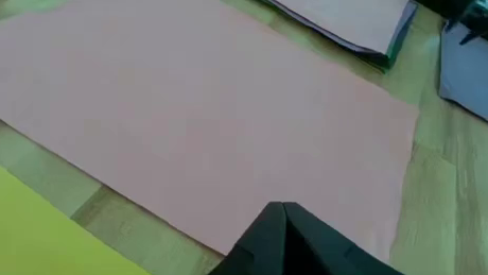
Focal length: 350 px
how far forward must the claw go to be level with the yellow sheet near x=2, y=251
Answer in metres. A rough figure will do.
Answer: 0.04 metres
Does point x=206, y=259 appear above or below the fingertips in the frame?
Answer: below
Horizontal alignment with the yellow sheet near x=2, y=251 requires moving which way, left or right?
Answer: left
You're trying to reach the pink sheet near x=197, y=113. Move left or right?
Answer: left
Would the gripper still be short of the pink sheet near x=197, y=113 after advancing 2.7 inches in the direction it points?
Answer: yep
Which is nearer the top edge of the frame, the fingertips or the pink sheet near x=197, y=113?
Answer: the pink sheet near x=197, y=113
